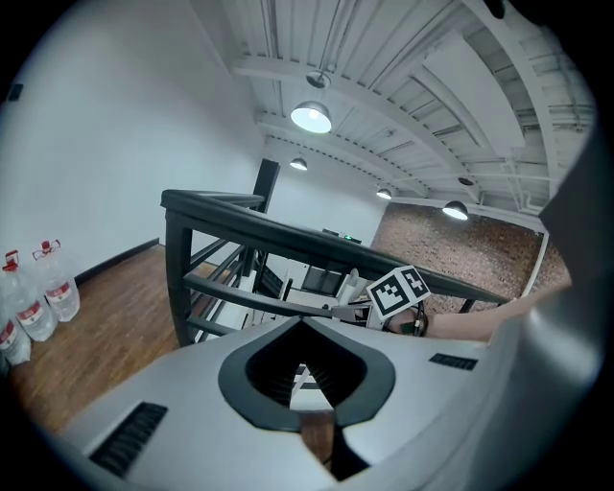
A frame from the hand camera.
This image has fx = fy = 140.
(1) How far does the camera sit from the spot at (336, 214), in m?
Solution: About 5.746 metres.
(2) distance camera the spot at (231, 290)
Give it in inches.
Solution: Approximately 15.0 inches.
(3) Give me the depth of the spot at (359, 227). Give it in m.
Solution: The depth is 6.014 metres.
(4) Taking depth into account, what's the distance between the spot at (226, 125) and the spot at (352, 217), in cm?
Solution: About 523.5 centimetres, straight-line.
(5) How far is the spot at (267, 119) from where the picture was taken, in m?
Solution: Looks like 3.147 metres.
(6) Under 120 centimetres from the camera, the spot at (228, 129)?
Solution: no
